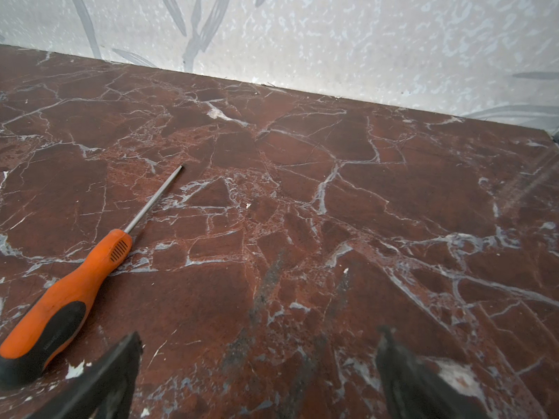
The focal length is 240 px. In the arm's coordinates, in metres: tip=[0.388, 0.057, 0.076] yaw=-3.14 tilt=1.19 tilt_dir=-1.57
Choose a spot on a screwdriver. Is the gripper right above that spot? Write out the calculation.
Screwdriver: at (50, 325)
Going straight down, the gripper lands at: (252, 377)
Error right in the image ~ -0.122 m
Error up in the image ~ 0.022 m
Image right, in the arm's axes = (cos(yaw), sin(yaw)) = (cos(-3.14), sin(-3.14)) = (-1.000, -0.002)
Image up, in the arm's axes = (-sin(yaw), cos(yaw)) = (0.002, -1.000)
Move = error right * image right + error up * image up = -0.122 * (-1.000, -0.002) + 0.022 * (0.002, -1.000) = (0.122, -0.022) m
New position = tip + move = (0.388, 0.057) + (0.122, -0.022) = (0.510, 0.035) m
Length of the move = sqrt(0.122**2 + (-0.022)**2) = 0.124 m
Lined up (within 0.02 m)? 0.124 >= 0.02, so no
